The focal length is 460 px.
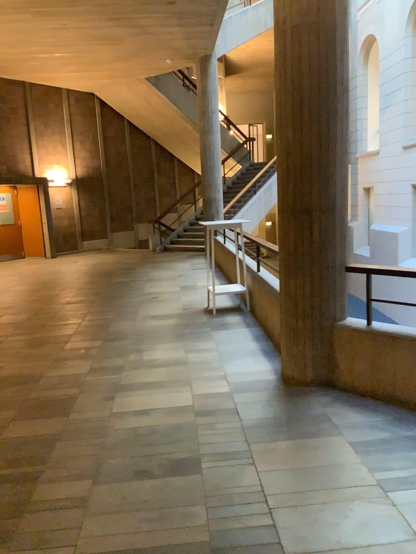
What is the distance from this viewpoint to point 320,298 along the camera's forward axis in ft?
11.5

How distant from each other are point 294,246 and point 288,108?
1.02m

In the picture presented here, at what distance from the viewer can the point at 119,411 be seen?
3330mm

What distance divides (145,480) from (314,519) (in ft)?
2.96

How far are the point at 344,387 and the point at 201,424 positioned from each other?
1.18 meters

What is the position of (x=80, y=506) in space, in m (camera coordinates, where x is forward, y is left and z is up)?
(2.31, 0.64, -1.18)

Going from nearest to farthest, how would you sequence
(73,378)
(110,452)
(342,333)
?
(110,452) → (342,333) → (73,378)

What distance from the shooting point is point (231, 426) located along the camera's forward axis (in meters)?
3.05

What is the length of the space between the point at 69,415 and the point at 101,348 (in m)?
1.43

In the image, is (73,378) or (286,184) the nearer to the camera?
(286,184)

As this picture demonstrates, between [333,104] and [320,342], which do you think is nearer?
[333,104]

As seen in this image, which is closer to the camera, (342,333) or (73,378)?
(342,333)

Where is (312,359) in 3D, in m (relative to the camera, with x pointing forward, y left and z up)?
(3.58, -0.81, -0.69)

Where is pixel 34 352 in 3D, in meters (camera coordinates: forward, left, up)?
(4.69, 1.75, -0.83)

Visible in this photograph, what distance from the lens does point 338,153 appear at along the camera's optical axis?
334 centimetres

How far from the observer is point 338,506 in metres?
2.23

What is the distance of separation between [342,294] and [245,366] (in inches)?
43.4

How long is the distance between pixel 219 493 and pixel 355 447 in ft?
2.94

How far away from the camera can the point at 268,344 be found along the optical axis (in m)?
4.63

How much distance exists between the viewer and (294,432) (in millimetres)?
2926

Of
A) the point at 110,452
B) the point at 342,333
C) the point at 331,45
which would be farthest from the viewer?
the point at 342,333

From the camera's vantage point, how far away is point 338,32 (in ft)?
10.4

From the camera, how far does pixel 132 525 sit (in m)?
2.16
